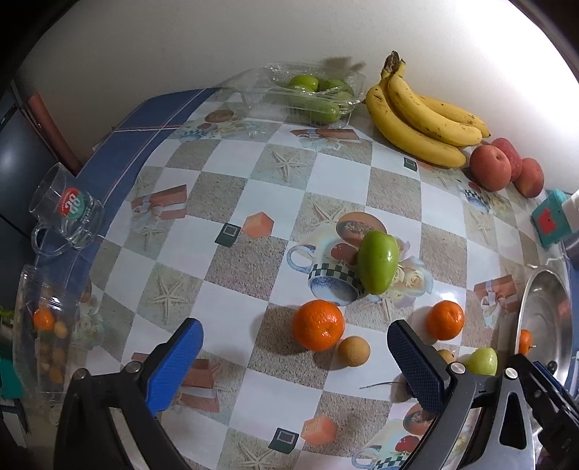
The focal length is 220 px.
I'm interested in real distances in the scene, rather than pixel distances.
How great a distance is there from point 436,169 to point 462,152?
9.7cm

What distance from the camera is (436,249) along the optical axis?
0.668 feet

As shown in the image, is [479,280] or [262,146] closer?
[479,280]

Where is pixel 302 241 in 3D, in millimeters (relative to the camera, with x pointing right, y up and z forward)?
(9, 13, 213)

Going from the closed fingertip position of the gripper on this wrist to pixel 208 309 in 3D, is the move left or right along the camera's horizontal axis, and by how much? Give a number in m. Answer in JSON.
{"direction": "left", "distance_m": 0.078}

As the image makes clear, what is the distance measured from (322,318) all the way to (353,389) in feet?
0.25

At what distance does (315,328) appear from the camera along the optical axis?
5.90 inches

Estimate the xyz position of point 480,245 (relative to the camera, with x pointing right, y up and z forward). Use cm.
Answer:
(23.0, 1.1, 20.2)

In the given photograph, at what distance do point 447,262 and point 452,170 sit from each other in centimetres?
16.0

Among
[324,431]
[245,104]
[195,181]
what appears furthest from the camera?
[245,104]

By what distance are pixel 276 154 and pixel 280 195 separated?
0.06 meters

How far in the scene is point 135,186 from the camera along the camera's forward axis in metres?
0.25

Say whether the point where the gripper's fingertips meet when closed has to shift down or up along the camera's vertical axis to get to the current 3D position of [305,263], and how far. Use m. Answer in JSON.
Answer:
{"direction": "up", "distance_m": 0.027}

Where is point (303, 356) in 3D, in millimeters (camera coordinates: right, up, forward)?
(8, -86, 172)

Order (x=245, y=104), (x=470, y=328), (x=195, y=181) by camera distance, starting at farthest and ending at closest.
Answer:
(x=245, y=104), (x=195, y=181), (x=470, y=328)

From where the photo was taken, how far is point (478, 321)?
171mm

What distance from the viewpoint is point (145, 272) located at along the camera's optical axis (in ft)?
0.67

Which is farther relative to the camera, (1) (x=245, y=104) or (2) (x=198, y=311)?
(1) (x=245, y=104)

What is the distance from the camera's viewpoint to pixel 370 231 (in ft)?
0.60

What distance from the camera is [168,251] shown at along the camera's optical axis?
21.3cm

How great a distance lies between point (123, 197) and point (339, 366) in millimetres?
349

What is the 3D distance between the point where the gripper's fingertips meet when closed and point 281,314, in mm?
60

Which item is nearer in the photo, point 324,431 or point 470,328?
point 324,431

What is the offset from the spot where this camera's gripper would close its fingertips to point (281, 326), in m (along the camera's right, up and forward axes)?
(-0.010, -0.027, 0.053)

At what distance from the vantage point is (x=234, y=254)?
210 millimetres

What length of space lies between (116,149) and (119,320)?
1.172ft

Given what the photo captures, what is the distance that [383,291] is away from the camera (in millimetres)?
171
